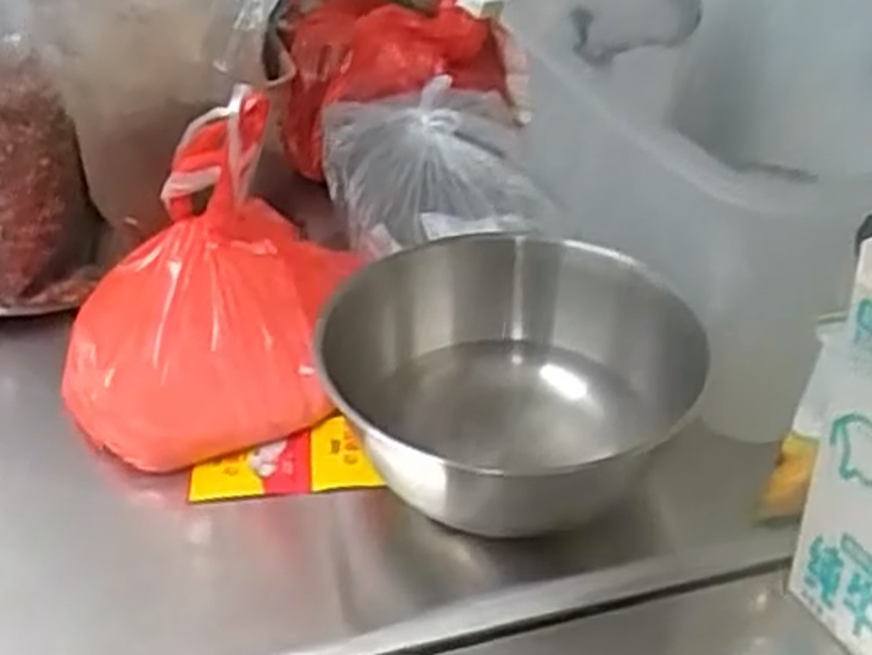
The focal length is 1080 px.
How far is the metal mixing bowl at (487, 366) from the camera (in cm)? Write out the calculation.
Edge pixels: (315, 359), (711, 359)
True size: about 22.8 cm
Size in pixels = 711 - 315 = 396 px
Distance = focal length * true size / size in pixels = 1080 * 22.8 / 396 = 62.2 cm
